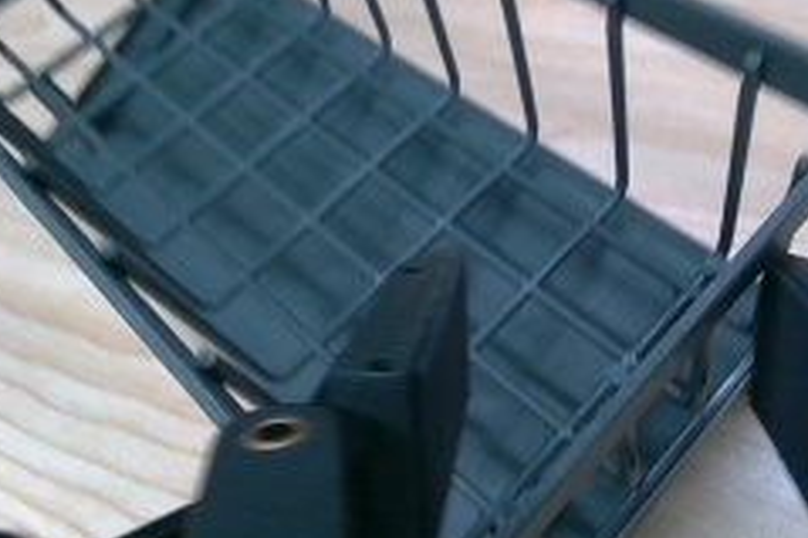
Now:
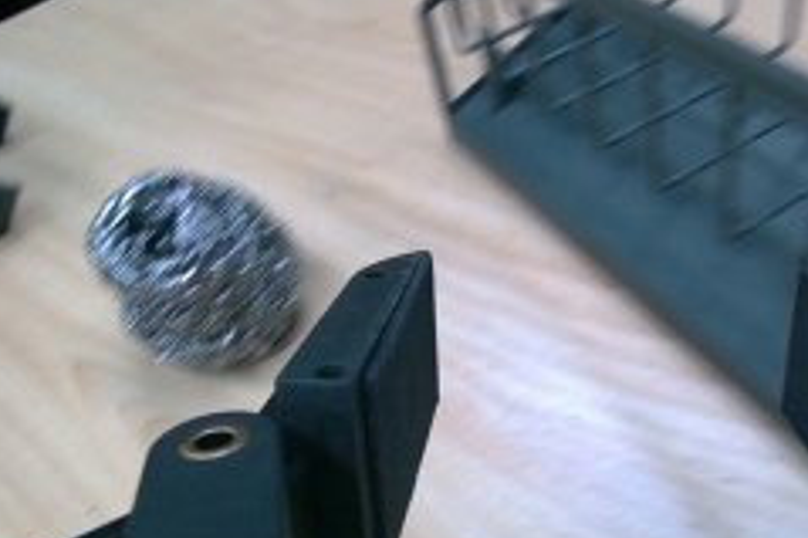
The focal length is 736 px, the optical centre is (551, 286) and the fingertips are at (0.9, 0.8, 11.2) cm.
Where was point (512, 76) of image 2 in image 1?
[96, 106]
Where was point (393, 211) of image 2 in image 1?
out of view
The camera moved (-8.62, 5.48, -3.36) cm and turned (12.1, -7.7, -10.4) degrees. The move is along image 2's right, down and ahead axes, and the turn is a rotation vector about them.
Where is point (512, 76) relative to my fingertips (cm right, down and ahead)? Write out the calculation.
Same point in image 1: (96, 106)
Lens distortion: small
With the camera's turn undone = (96, 106) rotated by (-12.1, 7.7, 10.4) degrees = (258, 208)
Disparity in x = 258 - 512 = -254 px
Pixels from centre = 258 - 551 = -293 px
Depth = (focal length * move right - pixels from centre * move ahead) / disparity = (736 * (-8.62) - (-293) * (-3.36)) / (-254) = (-6344.32 - 984.48) / (-254) = -7328.8 / (-254) = 28.9 cm
Right of the camera = (x - centre x) * depth / focal length = (512 - 551) * 28.9 / 736 = -1.5 cm
Down from the camera = (y - centre y) * depth / focal length = (76 - 286) * 28.9 / 736 = -8.2 cm
Offset = (right, down, depth) - fingertips = (-1.5, -8.2, 28.9) - (0.9, 0.8, 11.2) = (-2.4, -9.0, 17.7) cm
Would closing now pinch that exact spot? no
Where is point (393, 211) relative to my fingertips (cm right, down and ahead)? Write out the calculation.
Same point in image 1: out of view, so can't triangulate
Depth by eye ~ 28.4 cm
Right of the camera = (x - centre x) * depth / focal length = (393 - 551) * 28.4 / 736 = -6.1 cm
Down from the camera = (y - centre y) * depth / focal length = (211 - 286) * 28.4 / 736 = -2.9 cm
Offset = (right, down, depth) - fingertips = (-6.1, -2.9, 28.4) - (0.9, 0.8, 11.2) = (-7.0, -3.7, 17.2) cm
Would closing now pinch that exact spot? no
